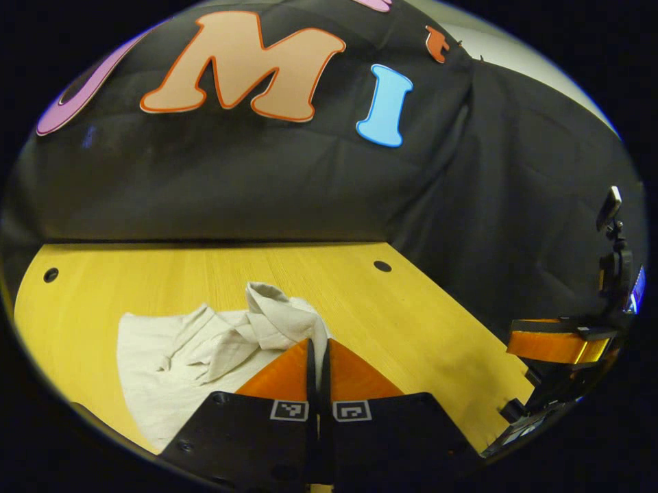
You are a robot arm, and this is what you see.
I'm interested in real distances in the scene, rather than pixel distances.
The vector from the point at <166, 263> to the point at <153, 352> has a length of 0.222 m.
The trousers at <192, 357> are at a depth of 0.186 m.
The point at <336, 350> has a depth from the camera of 0.124 m.
